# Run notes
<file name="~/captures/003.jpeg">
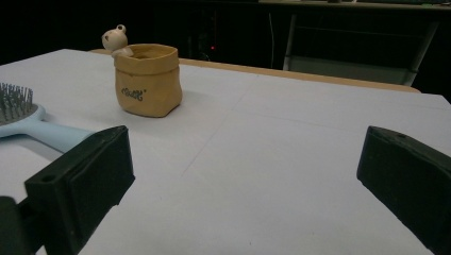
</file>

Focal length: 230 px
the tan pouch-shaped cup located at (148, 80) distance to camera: 0.27 m
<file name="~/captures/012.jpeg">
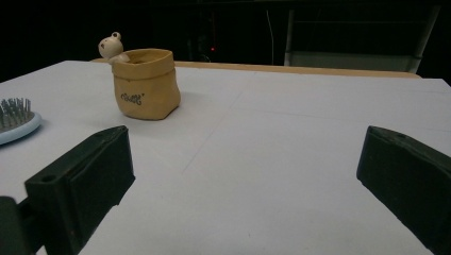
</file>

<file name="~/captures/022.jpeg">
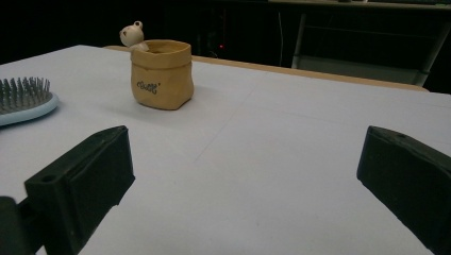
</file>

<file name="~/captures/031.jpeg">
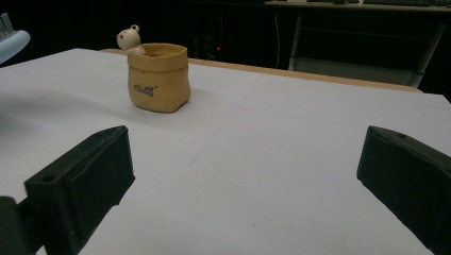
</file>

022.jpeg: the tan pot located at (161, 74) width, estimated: 0.08 m
